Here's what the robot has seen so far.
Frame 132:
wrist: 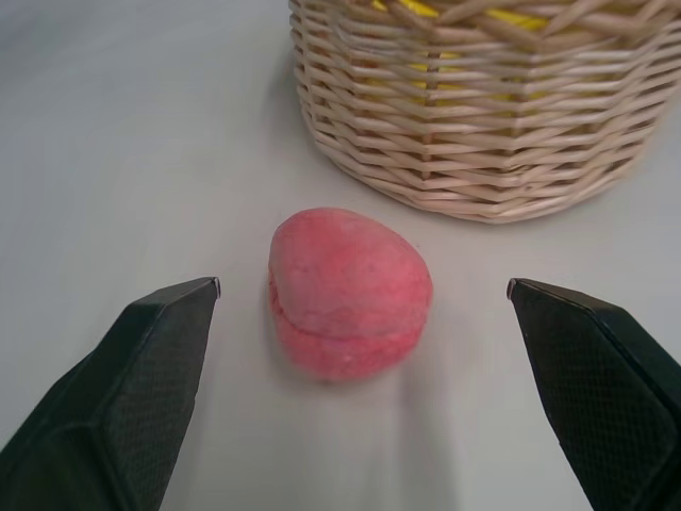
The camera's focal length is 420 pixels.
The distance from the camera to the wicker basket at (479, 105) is 163 millimeters.
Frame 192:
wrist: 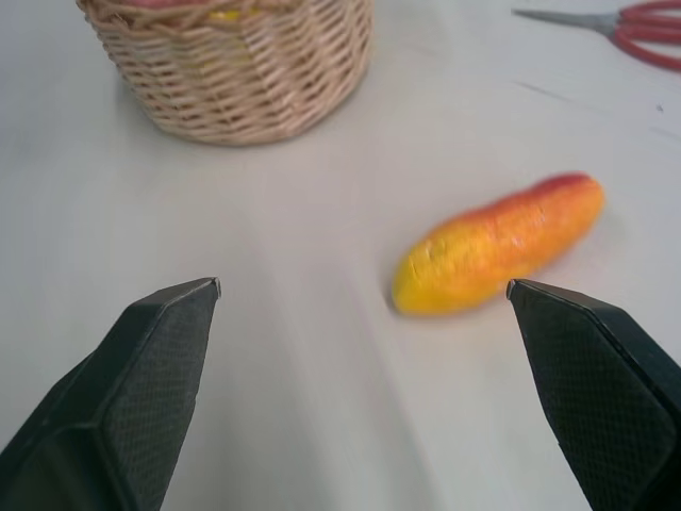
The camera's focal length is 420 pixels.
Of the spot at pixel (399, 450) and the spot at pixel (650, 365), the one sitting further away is the spot at pixel (399, 450).
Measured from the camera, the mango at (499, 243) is 206 millimeters away.
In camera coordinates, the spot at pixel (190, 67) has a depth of 262 millimeters.
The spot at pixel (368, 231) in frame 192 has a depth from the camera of 259 millimeters.
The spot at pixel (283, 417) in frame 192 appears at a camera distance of 206 millimeters.
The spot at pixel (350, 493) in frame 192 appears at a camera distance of 184 millimeters.
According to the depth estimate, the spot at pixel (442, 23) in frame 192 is 372 millimeters from the camera.
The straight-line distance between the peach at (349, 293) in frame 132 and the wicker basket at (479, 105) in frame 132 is 93 millimeters.
